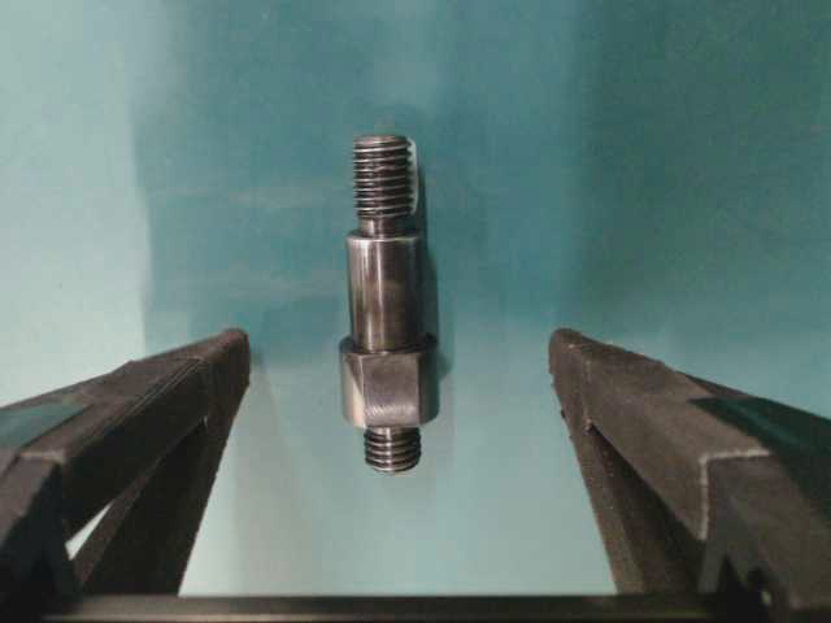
The photo places the shaft near (383, 351) at a depth of 15.7 centimetres.
The longest measurement of the shaft near (383, 351) is around 6.4 centimetres.
Width-wise, the shaft near (383, 351) comes in at 1.5 centimetres.
